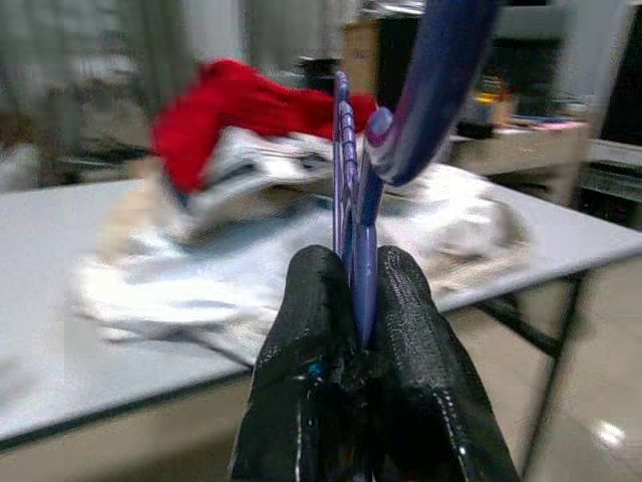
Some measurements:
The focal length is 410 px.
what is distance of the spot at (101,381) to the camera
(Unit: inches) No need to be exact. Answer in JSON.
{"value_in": 13}
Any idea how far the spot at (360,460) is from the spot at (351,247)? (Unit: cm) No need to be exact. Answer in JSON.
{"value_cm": 4}
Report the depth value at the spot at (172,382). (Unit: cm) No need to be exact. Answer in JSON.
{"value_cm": 33}
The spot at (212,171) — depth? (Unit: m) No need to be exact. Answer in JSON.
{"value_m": 0.36}
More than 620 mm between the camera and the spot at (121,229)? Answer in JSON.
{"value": false}
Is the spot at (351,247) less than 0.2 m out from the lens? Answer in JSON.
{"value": true}
